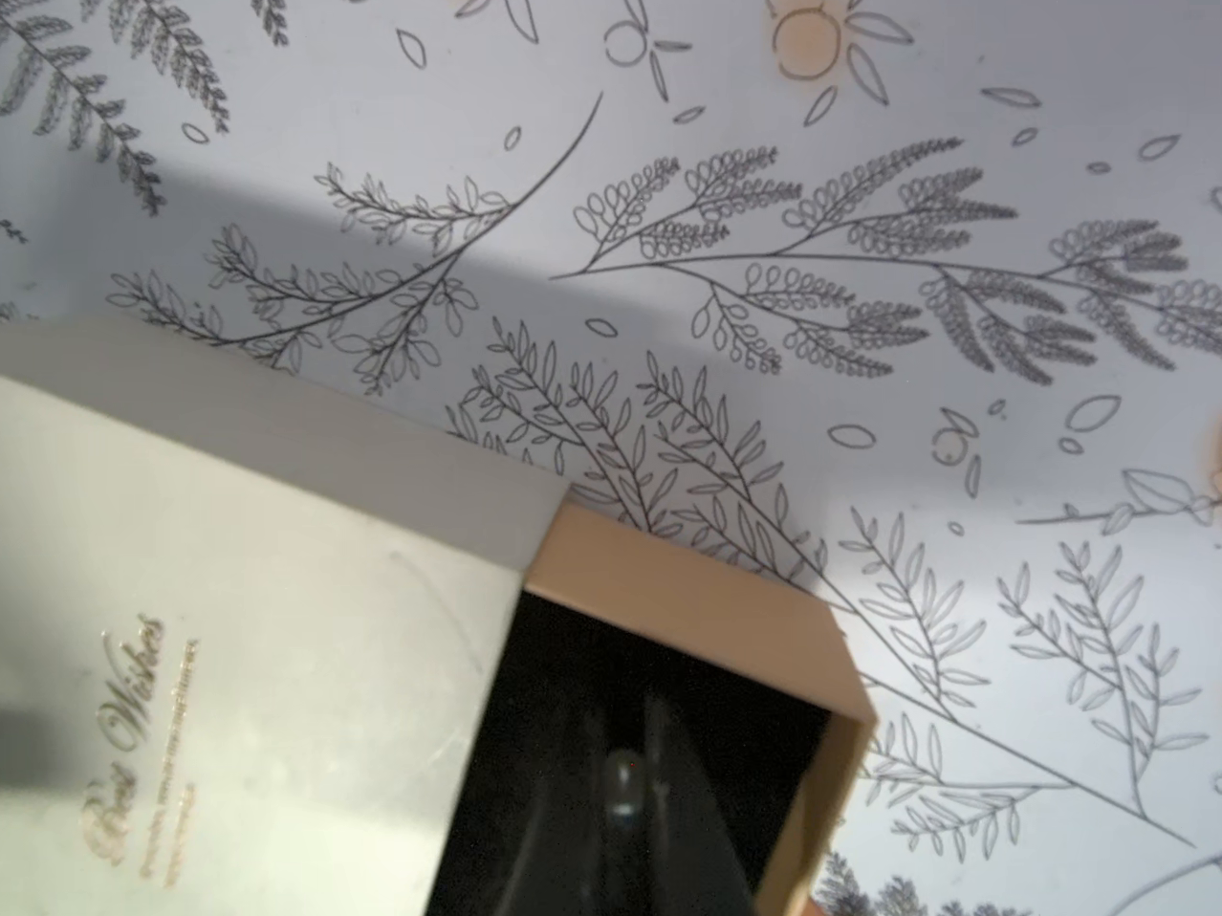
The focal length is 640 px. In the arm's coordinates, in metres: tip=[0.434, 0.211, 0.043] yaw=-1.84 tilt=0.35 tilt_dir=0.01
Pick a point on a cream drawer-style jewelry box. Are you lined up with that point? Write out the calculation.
Cream drawer-style jewelry box: at (203, 577)
Spot straight below the gripper: (635, 635)
Error right in the picture ≈ -0.057 m
Error up in the picture ≈ 0.025 m
Picture right, in the arm's axes = (cos(yaw), sin(yaw)) = (cos(-1.84), sin(-1.84)) = (-0.266, -0.964)
Picture up, in the arm's axes = (-sin(yaw), cos(yaw)) = (0.964, -0.266)
Move = error right × picture right + error up × picture up = -0.057 × (-0.266, -0.964) + 0.025 × (0.964, -0.266) = (0.039, 0.048) m
New position = tip + move = (0.434, 0.211) + (0.039, 0.048) = (0.473, 0.259) m
Length of the move = √(0.039² + 0.048²) = 0.062 m
Lined up (within 0.02 m)? 0.062 ≥ 0.02, so no
